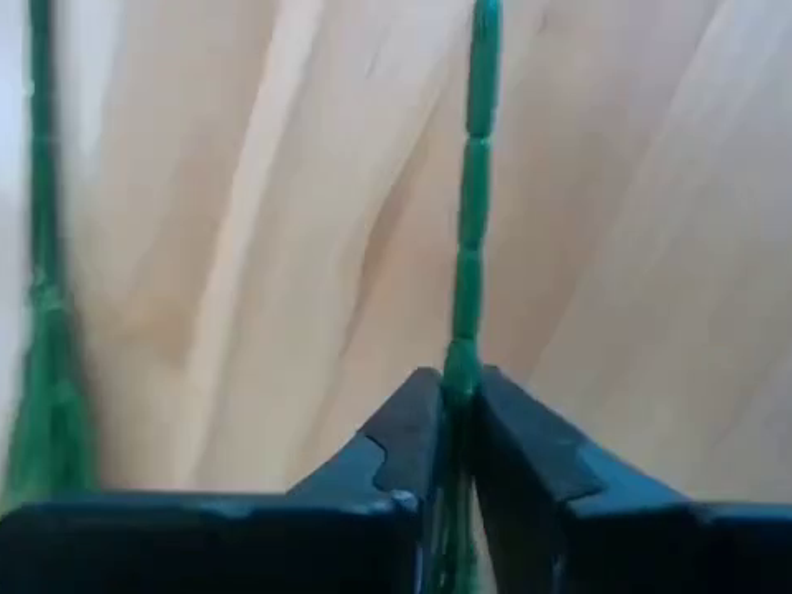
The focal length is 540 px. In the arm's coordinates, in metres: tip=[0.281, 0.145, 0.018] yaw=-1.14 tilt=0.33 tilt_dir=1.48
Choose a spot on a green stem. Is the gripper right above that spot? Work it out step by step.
Green stem: at (469, 215)
Where the gripper would land: (464, 366)
Error right in the picture ≈ 0.001 m
Error up in the picture ≈ 0.036 m
Picture right, in the arm's axes = (cos(yaw), sin(yaw)) = (cos(-1.14), sin(-1.14)) = (0.418, -0.909)
Picture up, in the arm's axes = (-sin(yaw), cos(yaw)) = (0.909, 0.418)
Move = error right × picture right + error up × picture up = 0.001 × (0.418, -0.909) + 0.036 × (0.909, 0.418) = (0.033, 0.014) m
Goal = tip + move = (0.281, 0.145) + (0.033, 0.014) = (0.314, 0.159) m
Distance to move = √(0.033² + 0.014²) = 0.036 m
Lined up (within 0.02 m)? 0.036 ≥ 0.02, so no
